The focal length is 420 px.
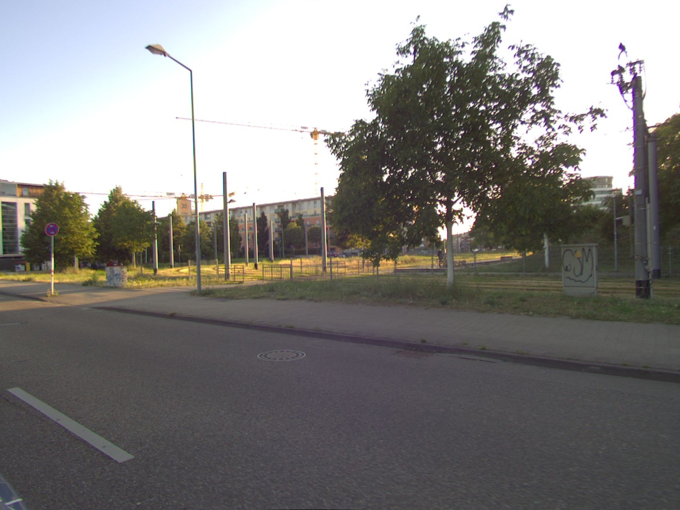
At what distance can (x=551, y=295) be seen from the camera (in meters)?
13.4

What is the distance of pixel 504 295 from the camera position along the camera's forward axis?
13708mm

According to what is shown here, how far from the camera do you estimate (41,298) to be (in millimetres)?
17731

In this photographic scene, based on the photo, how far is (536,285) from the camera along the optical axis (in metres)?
18.4

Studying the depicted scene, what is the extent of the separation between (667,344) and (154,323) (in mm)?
10218

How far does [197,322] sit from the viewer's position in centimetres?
1030

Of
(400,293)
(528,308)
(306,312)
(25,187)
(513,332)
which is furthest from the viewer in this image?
(25,187)

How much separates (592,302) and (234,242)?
219 ft

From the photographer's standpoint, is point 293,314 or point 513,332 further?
point 293,314

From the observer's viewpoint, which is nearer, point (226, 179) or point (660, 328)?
point (660, 328)

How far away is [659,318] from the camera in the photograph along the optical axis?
8.37 m

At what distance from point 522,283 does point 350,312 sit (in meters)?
11.6

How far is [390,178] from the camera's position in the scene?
1276cm

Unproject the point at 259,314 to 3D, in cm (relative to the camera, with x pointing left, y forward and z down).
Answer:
(204, 1064, 147)

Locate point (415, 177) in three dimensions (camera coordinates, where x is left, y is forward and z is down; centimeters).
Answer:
(-201, 1160, -203)

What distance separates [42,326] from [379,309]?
836cm

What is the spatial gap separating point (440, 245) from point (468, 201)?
249cm

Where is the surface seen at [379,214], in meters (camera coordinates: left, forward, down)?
(-1.10, 11.97, -1.10)

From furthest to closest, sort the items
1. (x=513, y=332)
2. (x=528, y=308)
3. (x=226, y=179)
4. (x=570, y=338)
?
(x=226, y=179), (x=528, y=308), (x=513, y=332), (x=570, y=338)

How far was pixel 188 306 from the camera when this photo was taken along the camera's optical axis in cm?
1299

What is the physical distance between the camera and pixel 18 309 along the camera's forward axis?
1412 cm

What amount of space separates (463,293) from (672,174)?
1519 centimetres
